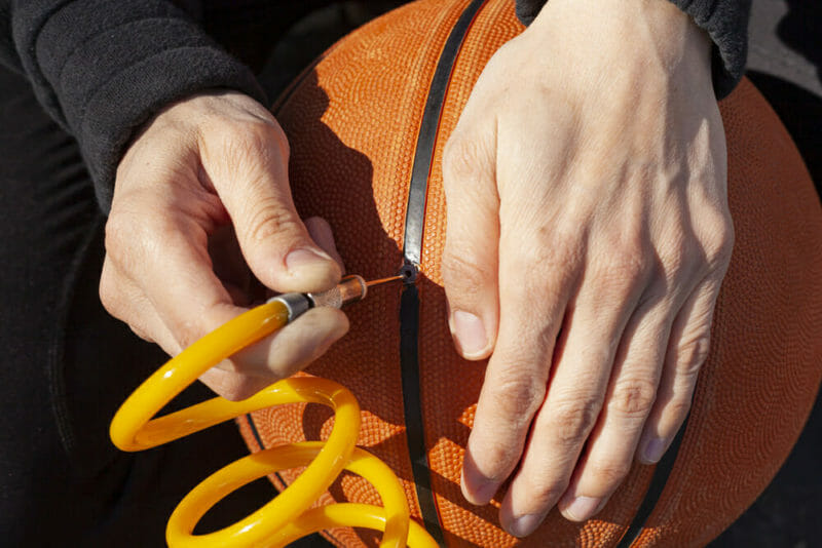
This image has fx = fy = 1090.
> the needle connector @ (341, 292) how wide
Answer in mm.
8 mm
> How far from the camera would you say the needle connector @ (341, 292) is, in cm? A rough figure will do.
37 cm
